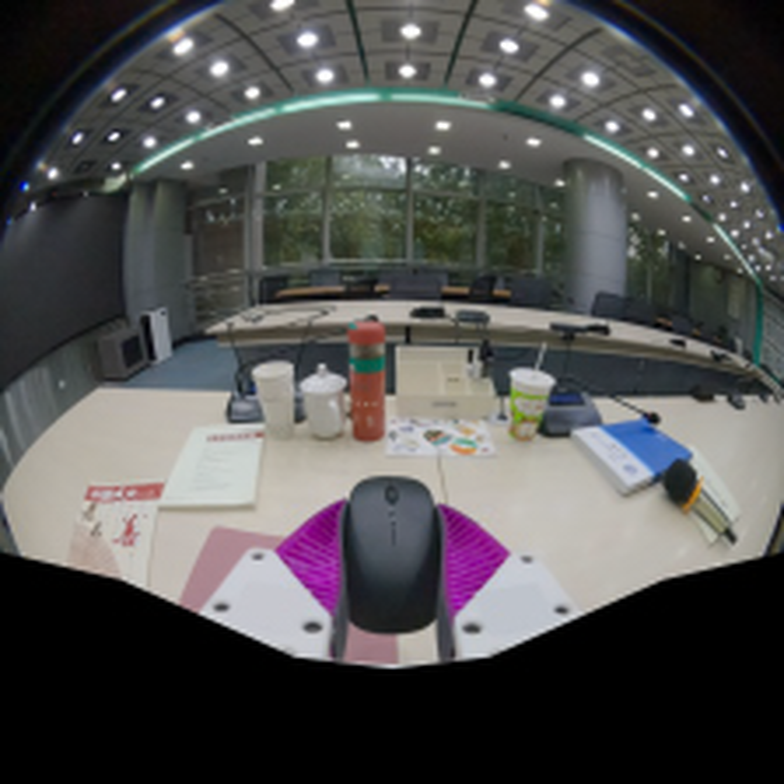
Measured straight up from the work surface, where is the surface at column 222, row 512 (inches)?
Around 0.0 in.
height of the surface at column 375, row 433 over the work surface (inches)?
Around 0.7 in.
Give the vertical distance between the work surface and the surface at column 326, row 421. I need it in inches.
Around 1.8 in.
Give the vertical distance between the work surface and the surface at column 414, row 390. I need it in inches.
Around 1.9 in.
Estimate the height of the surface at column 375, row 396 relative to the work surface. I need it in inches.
Around 3.7 in.
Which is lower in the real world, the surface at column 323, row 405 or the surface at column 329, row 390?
The surface at column 323, row 405.
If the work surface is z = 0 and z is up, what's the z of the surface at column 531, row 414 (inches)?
Around 2.6 in.
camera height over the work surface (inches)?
Around 13.0 in.
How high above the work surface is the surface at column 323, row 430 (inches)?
Around 0.9 in.
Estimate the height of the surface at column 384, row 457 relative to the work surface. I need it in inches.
Around 0.0 in.
